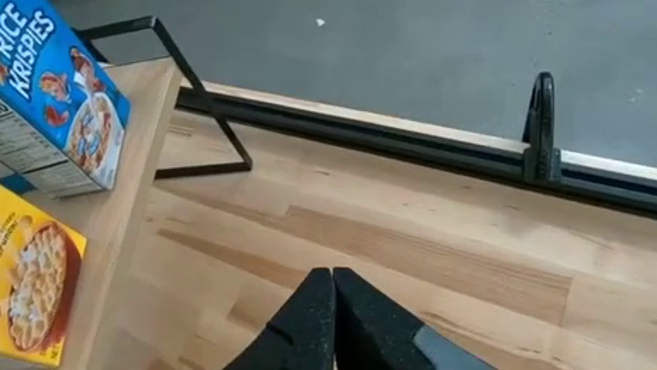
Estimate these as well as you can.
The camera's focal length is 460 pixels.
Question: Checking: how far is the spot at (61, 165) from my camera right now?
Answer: Close to 0.242 metres.

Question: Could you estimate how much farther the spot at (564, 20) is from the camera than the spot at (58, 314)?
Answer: Around 1.361 metres deeper.

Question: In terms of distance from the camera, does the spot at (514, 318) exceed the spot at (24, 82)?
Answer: Yes.

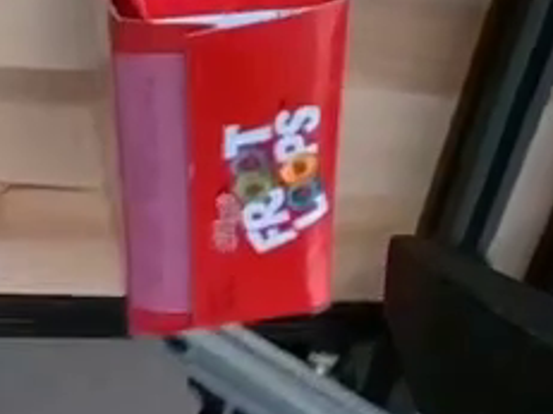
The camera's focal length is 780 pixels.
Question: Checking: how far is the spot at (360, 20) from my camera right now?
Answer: Close to 0.273 metres.

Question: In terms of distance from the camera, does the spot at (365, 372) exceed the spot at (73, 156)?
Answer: Yes.

